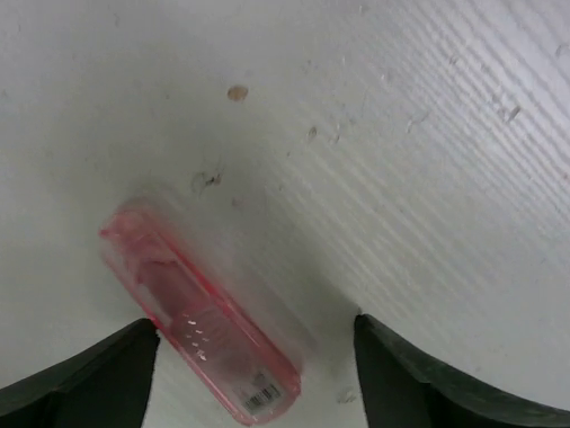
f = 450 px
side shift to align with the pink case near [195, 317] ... 2 centimetres left.
